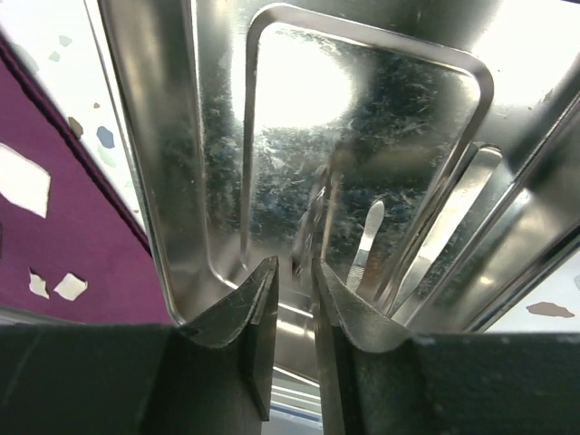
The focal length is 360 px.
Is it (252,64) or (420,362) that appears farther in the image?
(252,64)

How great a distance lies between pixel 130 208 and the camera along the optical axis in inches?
9.74

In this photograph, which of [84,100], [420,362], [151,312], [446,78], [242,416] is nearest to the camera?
[420,362]

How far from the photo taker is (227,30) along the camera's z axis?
0.454 ft

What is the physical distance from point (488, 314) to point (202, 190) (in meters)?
0.16

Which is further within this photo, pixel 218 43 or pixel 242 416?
pixel 218 43

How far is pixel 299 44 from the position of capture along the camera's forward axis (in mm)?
133

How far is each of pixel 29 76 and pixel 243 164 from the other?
0.13m

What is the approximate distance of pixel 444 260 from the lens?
0.599 ft

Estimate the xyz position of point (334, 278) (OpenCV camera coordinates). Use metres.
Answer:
(0.012, 0.018, 0.118)

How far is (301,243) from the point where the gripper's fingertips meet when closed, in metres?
0.06

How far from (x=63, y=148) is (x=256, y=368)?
220mm

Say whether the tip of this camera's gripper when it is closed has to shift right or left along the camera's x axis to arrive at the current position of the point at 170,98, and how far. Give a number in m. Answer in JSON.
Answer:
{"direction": "left", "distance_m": 0.054}

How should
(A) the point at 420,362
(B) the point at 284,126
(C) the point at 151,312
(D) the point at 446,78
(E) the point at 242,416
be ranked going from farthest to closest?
(C) the point at 151,312, (B) the point at 284,126, (D) the point at 446,78, (E) the point at 242,416, (A) the point at 420,362

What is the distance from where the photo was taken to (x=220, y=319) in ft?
0.27

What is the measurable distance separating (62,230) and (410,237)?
283 mm

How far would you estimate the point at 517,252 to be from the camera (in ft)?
0.44

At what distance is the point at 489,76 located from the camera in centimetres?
12.0

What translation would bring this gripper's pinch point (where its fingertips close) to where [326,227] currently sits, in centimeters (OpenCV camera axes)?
(1.7, -1.6, 4.4)

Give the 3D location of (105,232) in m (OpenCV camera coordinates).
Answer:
(-0.149, 0.007, 0.276)

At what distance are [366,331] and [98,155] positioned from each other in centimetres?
20.9

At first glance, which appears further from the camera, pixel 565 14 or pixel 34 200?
pixel 34 200

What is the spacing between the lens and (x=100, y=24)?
10.5 cm

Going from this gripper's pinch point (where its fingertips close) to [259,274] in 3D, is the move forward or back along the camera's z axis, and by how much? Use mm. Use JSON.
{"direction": "back", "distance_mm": 28}

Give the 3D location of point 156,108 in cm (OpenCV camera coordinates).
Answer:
(-5.8, -4.8, 14.7)

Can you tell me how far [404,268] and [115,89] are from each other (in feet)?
0.52

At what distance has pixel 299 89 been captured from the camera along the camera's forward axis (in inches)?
5.72
